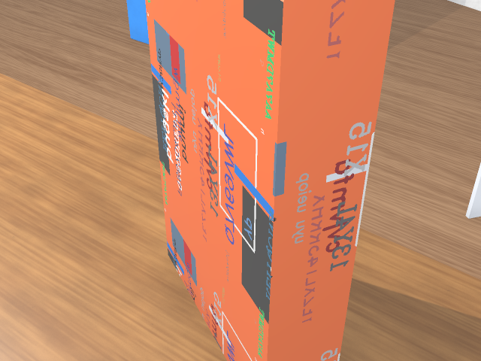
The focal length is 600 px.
How far off is the spot at 452,60 from the spot at 469,166, in mm? Roughly is fine.
=> 788 mm
How far off is the spot at 272,145 from the spot at 347,79, in mm? Roughly is fine.
=> 45 mm
How far off is the spot at 107,244 from the spot at 161,116, in mm? Roughly is fine.
=> 166 mm
Distance of the spot at 272,145 from the lens, in mm? Roughly is fine.
=> 281 mm
What's the distance to the spot at 49,209 from the camera position, in mm? Roughly is fine.
=> 599 mm
What's the range from the camera to the spot at 452,60, in mm? Roughly is fine.
=> 2478 mm
hey which is further back, the spot at 347,79 or the spot at 469,166
=> The spot at 469,166
